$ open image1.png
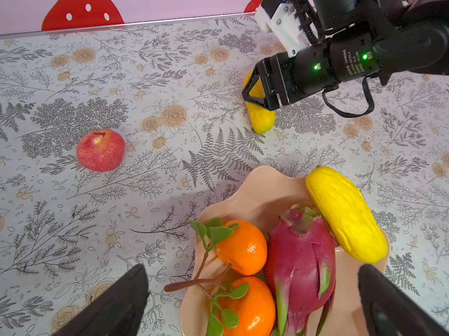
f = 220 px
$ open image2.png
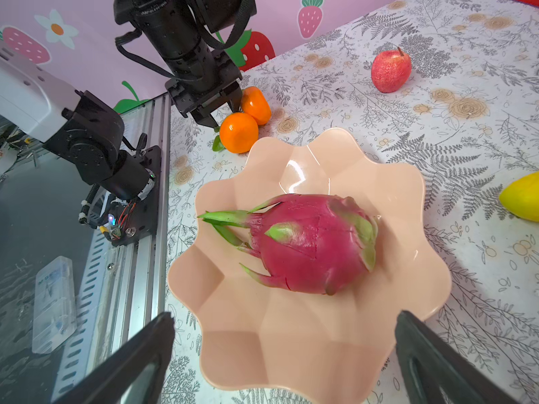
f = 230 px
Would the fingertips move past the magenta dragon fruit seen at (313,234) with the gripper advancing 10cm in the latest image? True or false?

True.

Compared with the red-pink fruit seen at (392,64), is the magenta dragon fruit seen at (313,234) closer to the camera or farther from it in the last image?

Closer.

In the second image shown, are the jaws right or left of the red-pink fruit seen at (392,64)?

Left.

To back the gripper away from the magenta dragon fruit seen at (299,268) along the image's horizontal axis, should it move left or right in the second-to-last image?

Left.

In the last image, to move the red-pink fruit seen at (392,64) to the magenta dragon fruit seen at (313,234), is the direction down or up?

Down.

